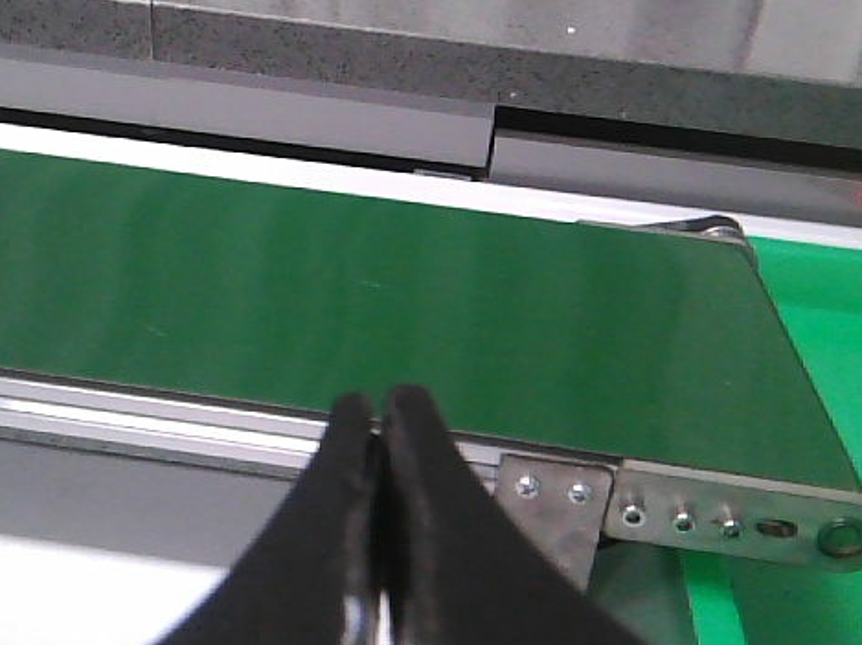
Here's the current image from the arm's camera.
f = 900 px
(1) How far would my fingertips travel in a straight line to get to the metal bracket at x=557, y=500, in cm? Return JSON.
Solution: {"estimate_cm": 17.8}
